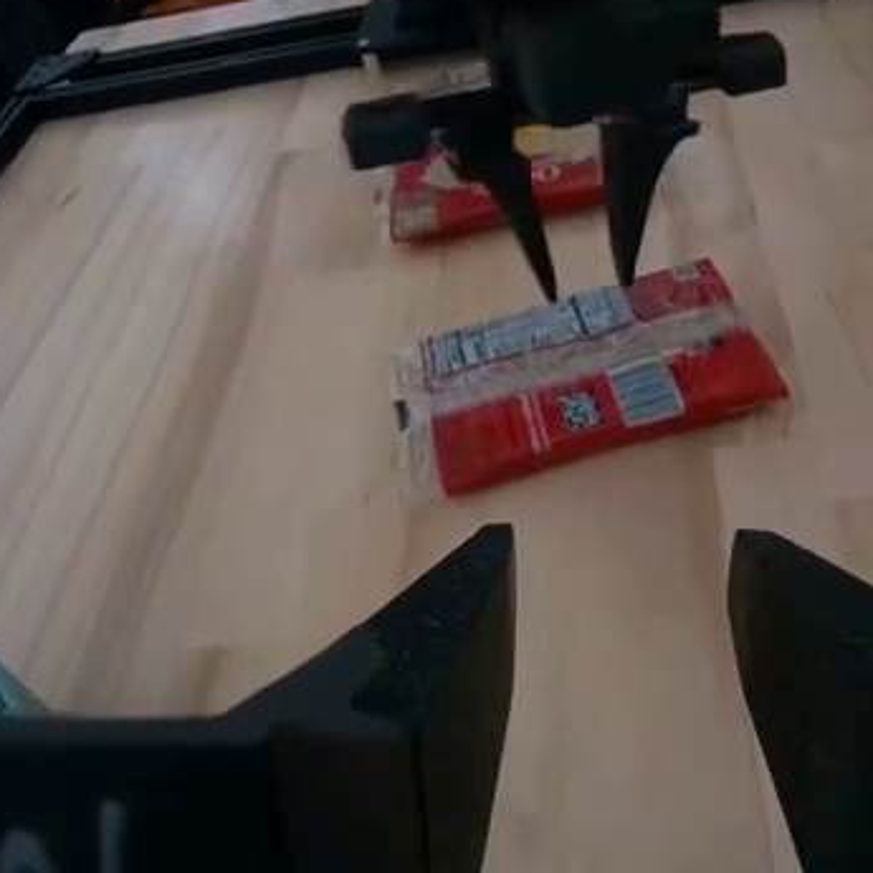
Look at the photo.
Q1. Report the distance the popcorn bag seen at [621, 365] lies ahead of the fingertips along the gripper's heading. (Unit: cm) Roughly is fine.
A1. 28 centimetres.

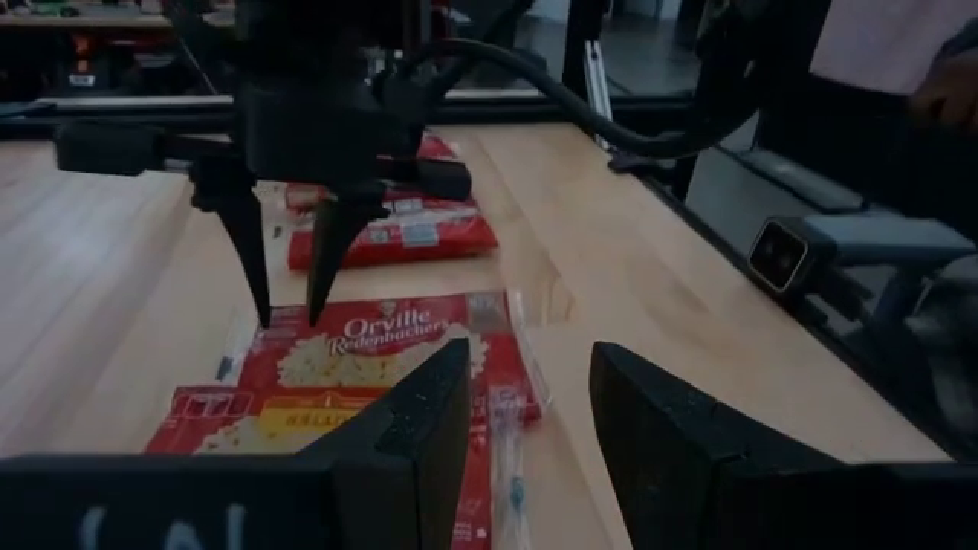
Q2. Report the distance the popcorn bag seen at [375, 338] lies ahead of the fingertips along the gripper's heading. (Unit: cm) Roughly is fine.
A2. 17 centimetres.

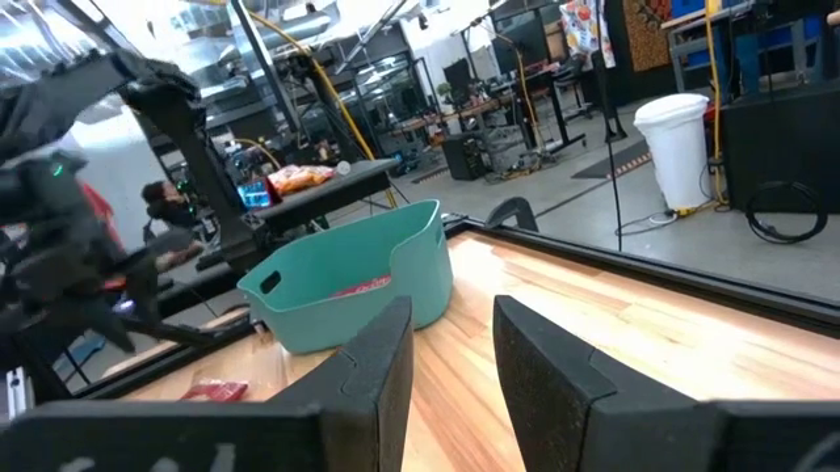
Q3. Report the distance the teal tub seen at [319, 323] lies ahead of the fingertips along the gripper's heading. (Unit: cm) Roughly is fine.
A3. 33 centimetres.

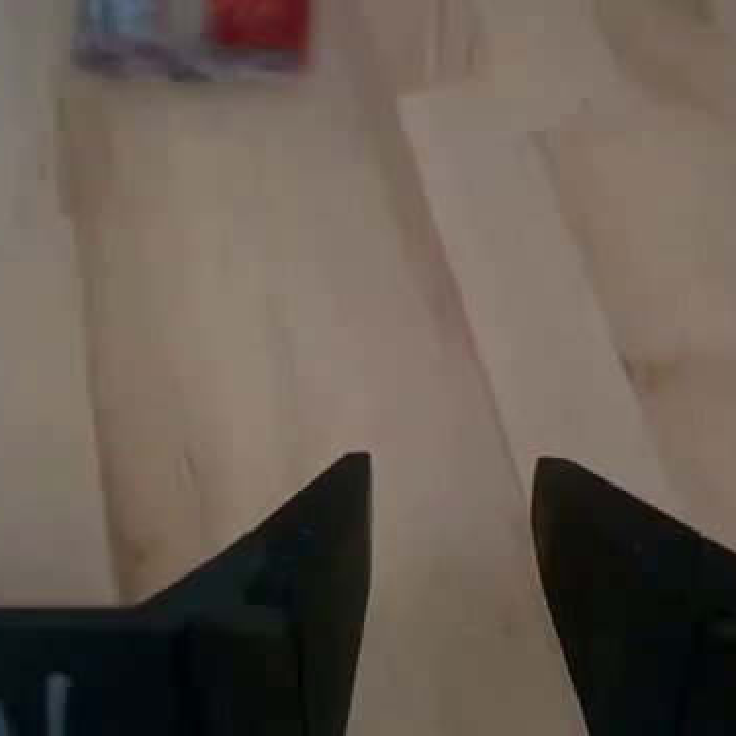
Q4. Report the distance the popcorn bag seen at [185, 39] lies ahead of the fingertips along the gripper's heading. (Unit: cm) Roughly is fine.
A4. 23 centimetres.

